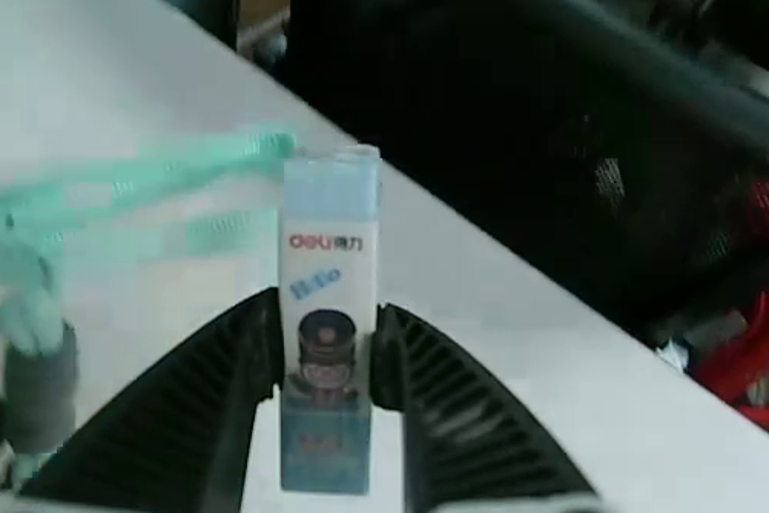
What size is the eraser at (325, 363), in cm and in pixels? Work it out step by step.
Physical size: about 6.7 cm
Edge pixels: (322, 491), (331, 156)
Size in pixels = sqrt((331 - 322)^2 + (491 - 156)^2) = 335 px
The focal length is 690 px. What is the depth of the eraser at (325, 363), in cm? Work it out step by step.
Depth = focal length * physical size / size in pixels = 690 * 6.7 / 335 = 13.8 cm
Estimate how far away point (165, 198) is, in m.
0.419
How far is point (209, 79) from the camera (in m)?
0.492
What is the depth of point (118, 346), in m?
0.354
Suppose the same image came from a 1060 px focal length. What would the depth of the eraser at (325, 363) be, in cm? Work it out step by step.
Depth = focal length * physical size / size in pixels = 1060 * 6.7 / 335 = 21.2 cm
